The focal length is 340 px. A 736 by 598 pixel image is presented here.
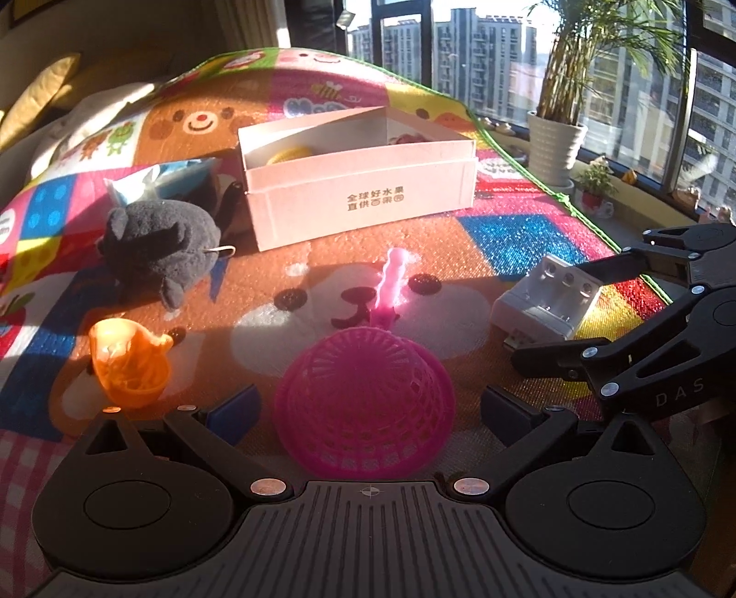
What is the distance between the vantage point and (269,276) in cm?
23.7

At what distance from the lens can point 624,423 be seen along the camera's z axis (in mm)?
72

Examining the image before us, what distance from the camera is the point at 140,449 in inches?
2.53

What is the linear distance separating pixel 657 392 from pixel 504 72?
2734 mm

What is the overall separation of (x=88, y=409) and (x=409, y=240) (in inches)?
10.05

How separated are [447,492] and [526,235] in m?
0.26

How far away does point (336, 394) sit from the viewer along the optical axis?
12.6cm

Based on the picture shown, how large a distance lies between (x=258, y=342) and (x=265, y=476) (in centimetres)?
13.1

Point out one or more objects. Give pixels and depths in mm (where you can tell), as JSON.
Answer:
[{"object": "potted plant", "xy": [557, 147], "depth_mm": 1414}, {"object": "grey plush toy", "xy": [161, 244], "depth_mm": 185}, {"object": "orange toy cup", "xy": [129, 368], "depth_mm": 151}, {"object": "pink strainer", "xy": [366, 410]}]

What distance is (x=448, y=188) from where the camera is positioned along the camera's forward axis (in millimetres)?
285

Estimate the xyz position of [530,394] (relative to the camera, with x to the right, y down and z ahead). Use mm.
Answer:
(80, 47, 153)

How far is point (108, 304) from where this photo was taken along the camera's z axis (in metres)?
0.22

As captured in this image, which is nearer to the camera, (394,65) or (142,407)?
(142,407)

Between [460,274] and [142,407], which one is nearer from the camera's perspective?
[142,407]

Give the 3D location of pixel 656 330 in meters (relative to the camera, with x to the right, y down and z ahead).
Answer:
(0.113, 0.012, 0.099)

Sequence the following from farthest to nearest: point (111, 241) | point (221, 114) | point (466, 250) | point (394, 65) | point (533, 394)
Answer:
point (394, 65)
point (221, 114)
point (466, 250)
point (111, 241)
point (533, 394)

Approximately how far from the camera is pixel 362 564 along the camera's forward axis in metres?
0.04

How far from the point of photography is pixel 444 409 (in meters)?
0.12
